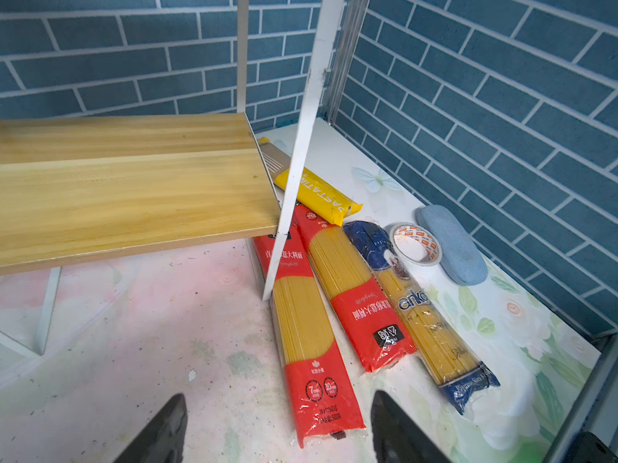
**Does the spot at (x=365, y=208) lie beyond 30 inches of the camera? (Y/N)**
N

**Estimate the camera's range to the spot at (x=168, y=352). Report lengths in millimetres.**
303 millimetres

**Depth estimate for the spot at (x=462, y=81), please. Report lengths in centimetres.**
52.8 centimetres

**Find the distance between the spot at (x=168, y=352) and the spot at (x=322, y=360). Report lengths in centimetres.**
19.4 centimetres

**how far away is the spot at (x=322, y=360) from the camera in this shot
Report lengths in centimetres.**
31.7 centimetres

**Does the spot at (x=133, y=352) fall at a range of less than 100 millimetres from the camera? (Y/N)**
N

